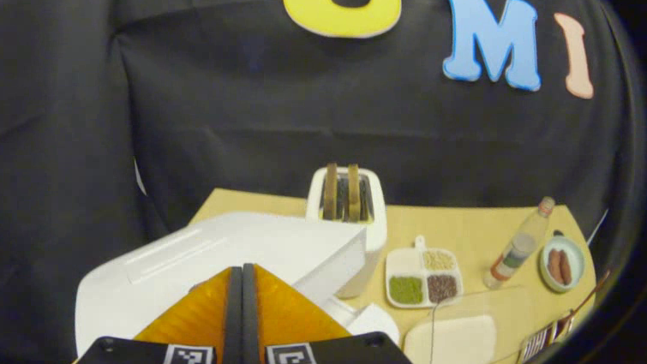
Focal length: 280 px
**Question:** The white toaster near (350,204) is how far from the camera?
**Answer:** approximately 47 centimetres

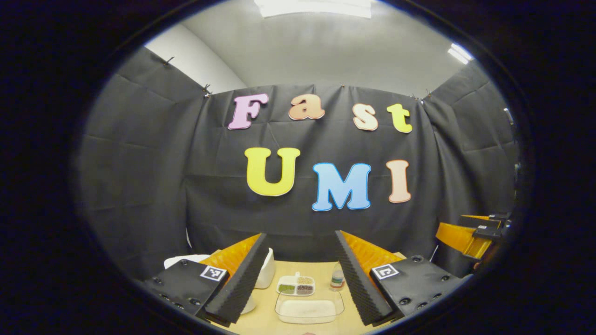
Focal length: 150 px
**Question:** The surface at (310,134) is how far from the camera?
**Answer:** approximately 89 centimetres

